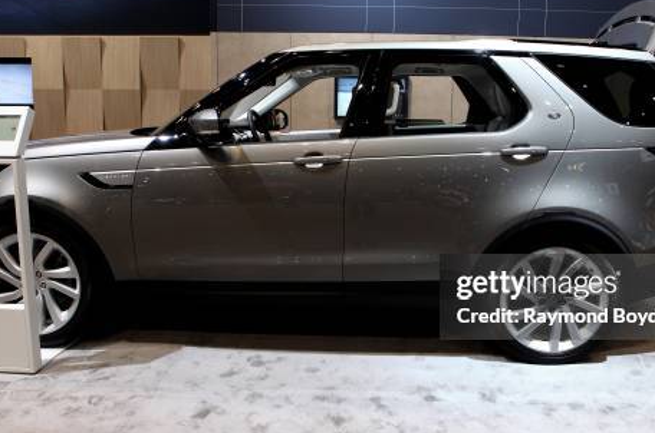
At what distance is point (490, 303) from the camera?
3.09 m

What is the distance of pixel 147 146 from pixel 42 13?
6091 millimetres

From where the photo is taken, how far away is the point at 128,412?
2.70 metres

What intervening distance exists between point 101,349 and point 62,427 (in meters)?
0.80

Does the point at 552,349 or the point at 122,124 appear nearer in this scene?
the point at 552,349

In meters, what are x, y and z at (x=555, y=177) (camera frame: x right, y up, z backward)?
(1.09, 0.19, -2.94)

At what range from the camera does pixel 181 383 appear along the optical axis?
2.97 m

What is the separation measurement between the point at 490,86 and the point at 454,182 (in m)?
0.65

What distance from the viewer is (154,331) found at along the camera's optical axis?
11.8 ft

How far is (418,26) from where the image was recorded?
7452mm

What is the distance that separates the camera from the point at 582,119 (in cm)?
295

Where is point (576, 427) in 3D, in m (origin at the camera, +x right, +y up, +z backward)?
(1.03, -0.88, -2.56)

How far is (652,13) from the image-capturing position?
3849 millimetres

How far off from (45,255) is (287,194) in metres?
1.29

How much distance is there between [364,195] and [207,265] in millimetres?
862

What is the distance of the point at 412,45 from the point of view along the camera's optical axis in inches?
125

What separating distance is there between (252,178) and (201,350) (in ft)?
3.19

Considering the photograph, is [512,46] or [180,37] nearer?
[512,46]

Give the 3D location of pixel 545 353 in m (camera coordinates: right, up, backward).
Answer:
(1.10, -0.69, -3.11)

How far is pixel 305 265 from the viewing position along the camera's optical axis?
3117 mm
